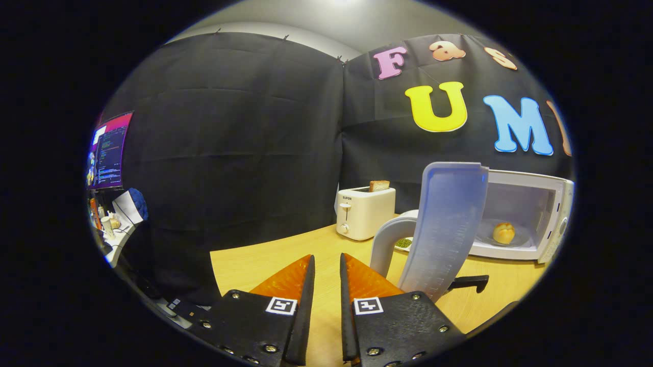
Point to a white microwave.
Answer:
[530,204]

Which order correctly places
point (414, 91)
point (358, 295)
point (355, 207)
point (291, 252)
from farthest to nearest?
point (414, 91), point (355, 207), point (291, 252), point (358, 295)

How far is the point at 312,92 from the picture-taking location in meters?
0.780

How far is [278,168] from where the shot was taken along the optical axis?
742 mm

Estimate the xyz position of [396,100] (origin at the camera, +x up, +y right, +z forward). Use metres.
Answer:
(0.528, 0.333, 0.691)

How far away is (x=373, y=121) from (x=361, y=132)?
10.1 centimetres

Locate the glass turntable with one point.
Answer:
(484,242)

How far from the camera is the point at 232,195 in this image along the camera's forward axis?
625 millimetres

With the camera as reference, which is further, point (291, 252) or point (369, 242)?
point (369, 242)

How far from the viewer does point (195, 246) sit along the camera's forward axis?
0.526m

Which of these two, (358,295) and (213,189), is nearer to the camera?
(358,295)

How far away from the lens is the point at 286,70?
0.657 meters

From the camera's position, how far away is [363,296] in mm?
78

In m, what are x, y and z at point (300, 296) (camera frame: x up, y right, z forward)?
(-0.072, -0.018, 0.078)

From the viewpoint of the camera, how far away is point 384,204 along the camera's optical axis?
19.39 inches

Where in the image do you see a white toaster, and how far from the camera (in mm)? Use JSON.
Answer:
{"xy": [365, 211], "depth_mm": 448}

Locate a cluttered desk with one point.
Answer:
[115, 227]

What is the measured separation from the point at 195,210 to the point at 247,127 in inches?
18.44

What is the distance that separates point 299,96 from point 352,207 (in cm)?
71.8

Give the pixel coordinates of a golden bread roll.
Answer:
(504, 233)

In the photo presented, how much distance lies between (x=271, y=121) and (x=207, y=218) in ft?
1.899

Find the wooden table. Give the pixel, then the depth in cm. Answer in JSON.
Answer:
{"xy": [254, 265], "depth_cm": 30.5}

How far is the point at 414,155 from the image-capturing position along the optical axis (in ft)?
2.198
